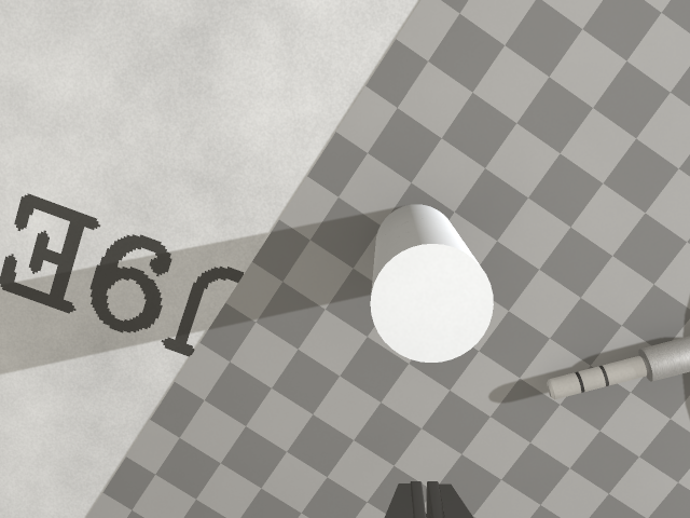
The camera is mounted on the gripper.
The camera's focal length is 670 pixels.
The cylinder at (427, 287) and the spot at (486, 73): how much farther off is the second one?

5.9 cm

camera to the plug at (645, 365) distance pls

19.7 cm

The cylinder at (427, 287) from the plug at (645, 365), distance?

10.1 cm

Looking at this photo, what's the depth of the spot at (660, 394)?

20.7 cm

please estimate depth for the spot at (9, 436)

22.3 cm

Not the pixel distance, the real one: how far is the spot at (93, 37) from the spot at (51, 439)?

12.9 cm

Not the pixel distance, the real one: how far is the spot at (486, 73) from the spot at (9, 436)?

19.1 cm

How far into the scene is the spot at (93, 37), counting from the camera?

19.7 cm

